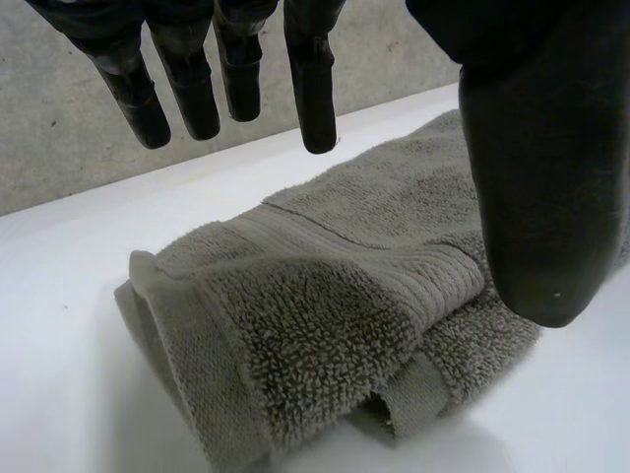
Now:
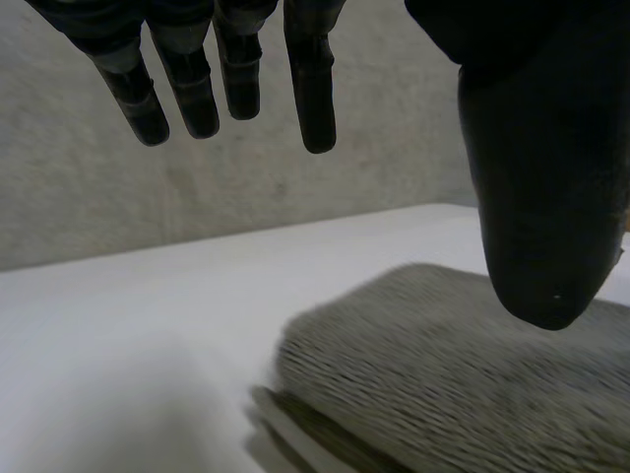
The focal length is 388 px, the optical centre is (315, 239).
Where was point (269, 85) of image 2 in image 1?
out of view
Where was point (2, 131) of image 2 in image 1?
[82, 57]
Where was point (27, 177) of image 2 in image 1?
[108, 102]
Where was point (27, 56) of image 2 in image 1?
out of view
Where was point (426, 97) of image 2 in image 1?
out of view
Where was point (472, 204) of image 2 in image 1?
hidden
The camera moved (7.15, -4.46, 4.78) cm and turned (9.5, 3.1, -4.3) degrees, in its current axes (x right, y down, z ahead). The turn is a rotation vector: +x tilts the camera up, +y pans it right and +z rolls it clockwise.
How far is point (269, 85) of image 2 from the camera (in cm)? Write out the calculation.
In image 1: out of view, so can't triangulate
Depth ≈ 66.8 cm
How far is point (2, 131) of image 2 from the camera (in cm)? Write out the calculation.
In image 1: (82, 57)
Lens distortion: small
Corrected for the turn = (82, 57) rotated by (-9.5, -3.1, 4.3) degrees = (81, 109)
Disparity in x = 81 - 2 = 79 px
Pixels from centre = 81 - 315 = -234 px
Depth = (focal length * move right - pixels from centre * move ahead) / disparity = (388 * 7.15 - (-234) * 4.78) / 79 = (2774.2 - (-1118.52)) / 79 = 3892.72 / 79 = 49.3 cm
